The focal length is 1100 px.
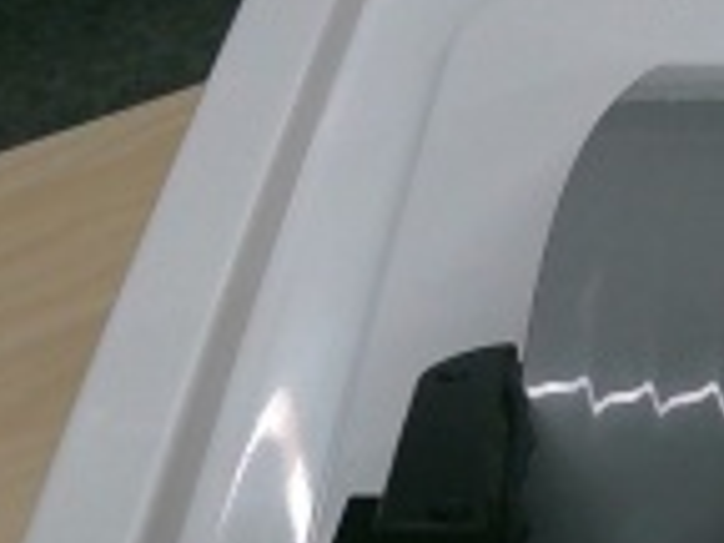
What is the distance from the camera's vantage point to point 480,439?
8.5cm

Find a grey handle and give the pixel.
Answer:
(681, 465)

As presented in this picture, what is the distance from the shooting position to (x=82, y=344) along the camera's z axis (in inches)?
13.94

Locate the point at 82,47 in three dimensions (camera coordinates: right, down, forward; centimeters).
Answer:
(-32.6, -26.5, 142.4)

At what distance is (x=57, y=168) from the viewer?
40.3cm

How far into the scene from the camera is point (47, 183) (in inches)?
15.73

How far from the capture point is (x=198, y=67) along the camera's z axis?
1.363 m

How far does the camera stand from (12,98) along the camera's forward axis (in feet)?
4.580

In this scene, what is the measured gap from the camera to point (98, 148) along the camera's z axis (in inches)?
15.94

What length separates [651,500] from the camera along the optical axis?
8.5 cm
